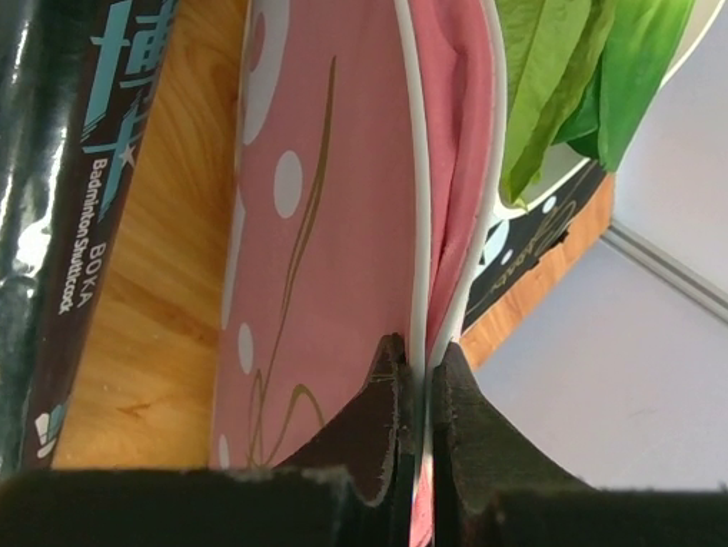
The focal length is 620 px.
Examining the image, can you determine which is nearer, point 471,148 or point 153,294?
point 471,148

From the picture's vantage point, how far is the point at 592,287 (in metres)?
0.925

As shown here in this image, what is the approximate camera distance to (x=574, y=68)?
358 mm

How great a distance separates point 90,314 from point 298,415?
0.110m

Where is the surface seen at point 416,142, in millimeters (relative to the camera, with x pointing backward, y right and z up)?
(-119, 10, 25)

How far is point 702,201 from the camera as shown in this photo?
2.338 feet

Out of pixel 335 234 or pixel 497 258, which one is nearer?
pixel 335 234

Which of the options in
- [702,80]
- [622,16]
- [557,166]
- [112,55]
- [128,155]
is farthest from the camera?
[702,80]

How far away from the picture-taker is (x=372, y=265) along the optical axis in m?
0.143

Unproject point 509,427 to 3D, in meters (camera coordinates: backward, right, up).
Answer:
(-0.089, 0.022, -0.023)

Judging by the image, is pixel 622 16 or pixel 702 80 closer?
pixel 622 16

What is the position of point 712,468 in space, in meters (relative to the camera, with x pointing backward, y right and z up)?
(-0.781, 0.470, -0.264)

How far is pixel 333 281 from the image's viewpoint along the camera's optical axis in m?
0.168

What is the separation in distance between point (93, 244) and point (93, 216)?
1.2 centimetres

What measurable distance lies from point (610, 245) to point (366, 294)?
883mm

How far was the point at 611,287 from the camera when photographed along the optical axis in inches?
36.05

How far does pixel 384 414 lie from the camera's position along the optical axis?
95mm

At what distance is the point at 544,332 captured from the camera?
922mm

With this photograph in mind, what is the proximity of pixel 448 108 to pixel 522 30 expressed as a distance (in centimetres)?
24.4

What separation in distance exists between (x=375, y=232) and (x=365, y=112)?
2.9 centimetres

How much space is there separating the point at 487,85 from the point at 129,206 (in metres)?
0.236

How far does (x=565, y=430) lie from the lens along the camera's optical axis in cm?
86.0

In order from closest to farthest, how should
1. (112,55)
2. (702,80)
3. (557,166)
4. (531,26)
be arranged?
1. (112,55)
2. (531,26)
3. (557,166)
4. (702,80)
